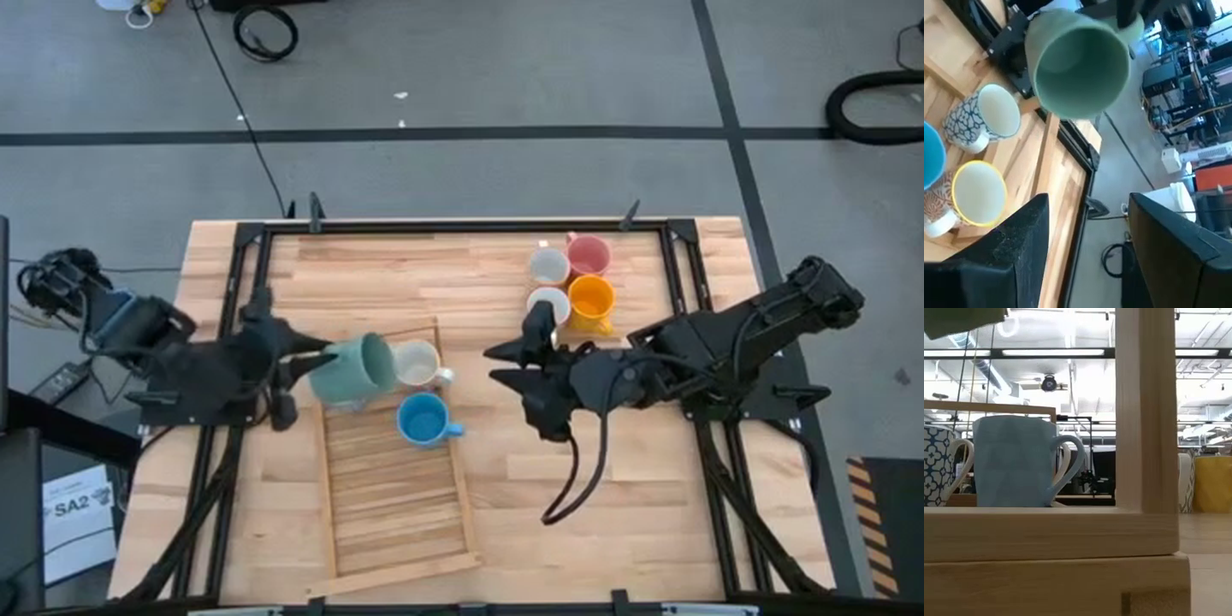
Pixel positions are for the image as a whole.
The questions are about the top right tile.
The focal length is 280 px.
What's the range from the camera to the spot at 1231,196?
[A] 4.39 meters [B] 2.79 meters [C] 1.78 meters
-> [A] 4.39 meters
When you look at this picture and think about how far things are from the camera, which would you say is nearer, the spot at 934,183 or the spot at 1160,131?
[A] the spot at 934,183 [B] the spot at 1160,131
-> [A] the spot at 934,183
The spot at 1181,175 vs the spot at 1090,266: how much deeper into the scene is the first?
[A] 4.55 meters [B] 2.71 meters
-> [B] 2.71 meters
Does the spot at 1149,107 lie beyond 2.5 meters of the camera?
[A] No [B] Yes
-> [B] Yes
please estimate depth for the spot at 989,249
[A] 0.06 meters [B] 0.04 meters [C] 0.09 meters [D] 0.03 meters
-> [A] 0.06 meters
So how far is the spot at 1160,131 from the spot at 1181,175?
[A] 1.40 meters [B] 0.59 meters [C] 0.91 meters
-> [C] 0.91 meters
